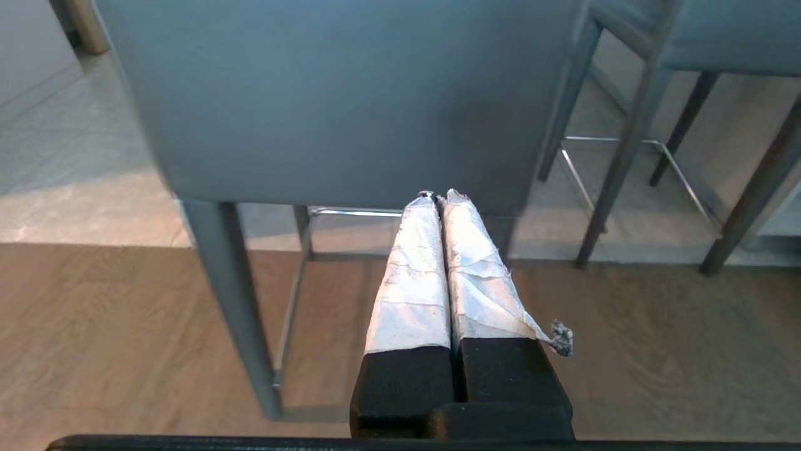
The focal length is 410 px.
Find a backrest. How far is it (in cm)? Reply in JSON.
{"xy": [321, 102], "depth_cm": 33.9}
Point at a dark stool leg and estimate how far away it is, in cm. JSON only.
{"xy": [783, 155], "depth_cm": 84.7}
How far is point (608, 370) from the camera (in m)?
0.864
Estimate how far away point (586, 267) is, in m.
1.082
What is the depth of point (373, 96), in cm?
33.3
